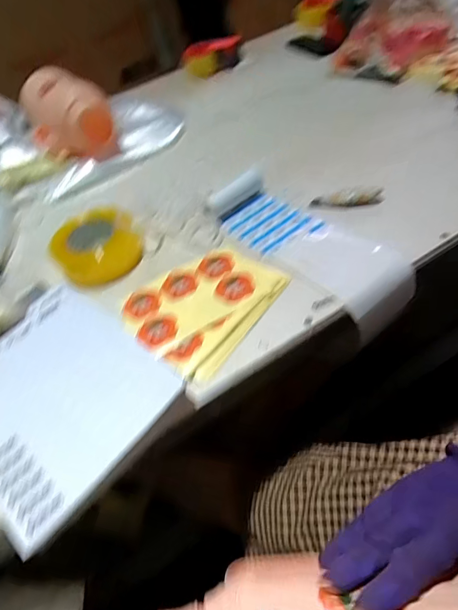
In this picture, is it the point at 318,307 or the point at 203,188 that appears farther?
the point at 203,188

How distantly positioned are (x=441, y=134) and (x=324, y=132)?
12.77 inches

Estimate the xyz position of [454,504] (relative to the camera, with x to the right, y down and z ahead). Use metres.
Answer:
(0.169, 0.149, 0.297)

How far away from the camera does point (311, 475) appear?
542 mm

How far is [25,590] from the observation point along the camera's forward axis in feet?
1.73

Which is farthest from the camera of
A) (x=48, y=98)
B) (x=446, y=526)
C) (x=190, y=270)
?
(x=48, y=98)

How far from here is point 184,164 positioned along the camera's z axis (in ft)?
2.56

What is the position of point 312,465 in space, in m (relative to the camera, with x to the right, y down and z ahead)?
(0.118, 0.225, 0.558)

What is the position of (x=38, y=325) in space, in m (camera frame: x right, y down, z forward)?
(-0.255, 0.028, 0.530)

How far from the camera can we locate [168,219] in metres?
0.70

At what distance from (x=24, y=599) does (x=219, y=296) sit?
18.65 inches

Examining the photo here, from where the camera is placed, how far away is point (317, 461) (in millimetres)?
557

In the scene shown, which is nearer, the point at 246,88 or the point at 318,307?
the point at 318,307

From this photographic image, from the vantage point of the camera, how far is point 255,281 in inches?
21.76

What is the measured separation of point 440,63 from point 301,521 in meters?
0.91

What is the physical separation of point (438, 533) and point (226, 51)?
1093 mm

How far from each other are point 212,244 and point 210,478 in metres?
0.47

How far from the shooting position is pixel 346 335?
0.53 meters

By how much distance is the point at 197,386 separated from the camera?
47.0 cm

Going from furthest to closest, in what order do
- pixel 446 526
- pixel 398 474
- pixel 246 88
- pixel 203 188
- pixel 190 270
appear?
pixel 246 88, pixel 203 188, pixel 190 270, pixel 398 474, pixel 446 526

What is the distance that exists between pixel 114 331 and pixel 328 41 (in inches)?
41.35

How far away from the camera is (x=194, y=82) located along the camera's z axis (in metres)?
1.07

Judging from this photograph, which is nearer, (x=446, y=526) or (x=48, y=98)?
(x=446, y=526)
